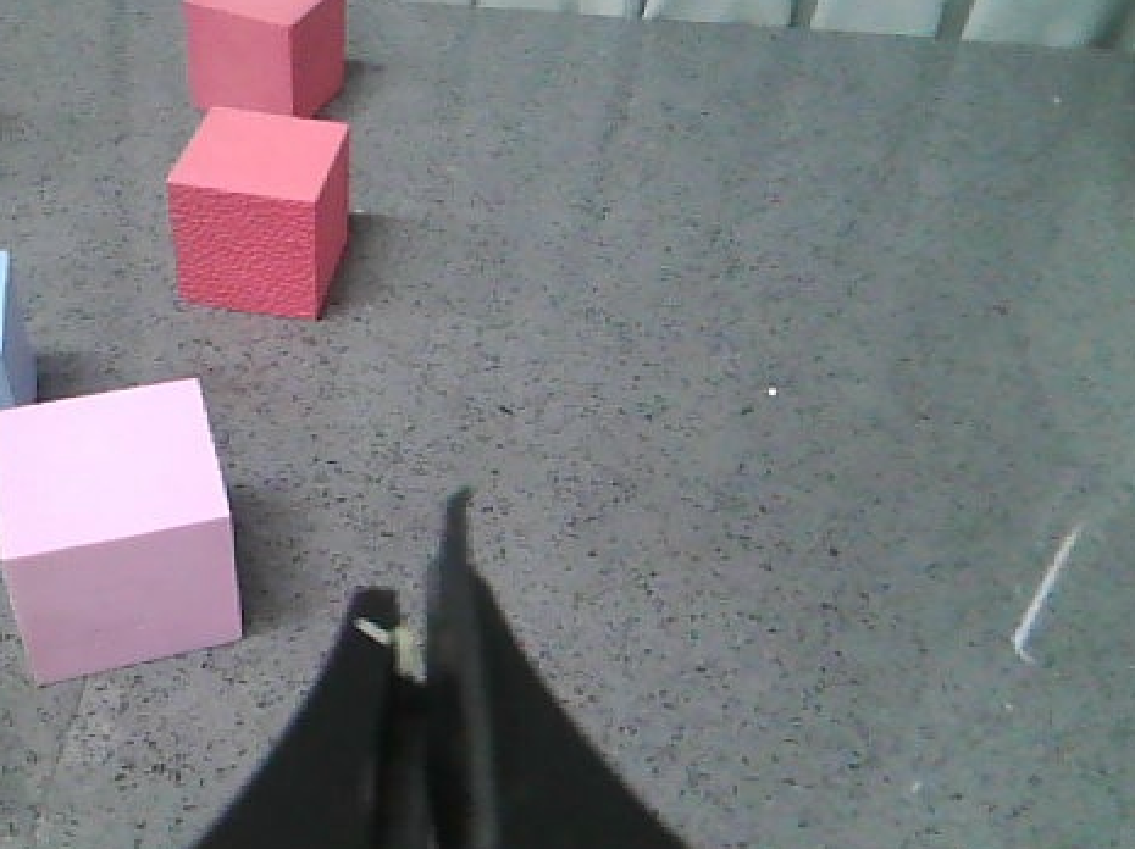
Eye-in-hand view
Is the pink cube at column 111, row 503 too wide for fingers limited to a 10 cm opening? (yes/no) no
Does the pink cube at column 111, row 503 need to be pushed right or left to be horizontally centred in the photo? right
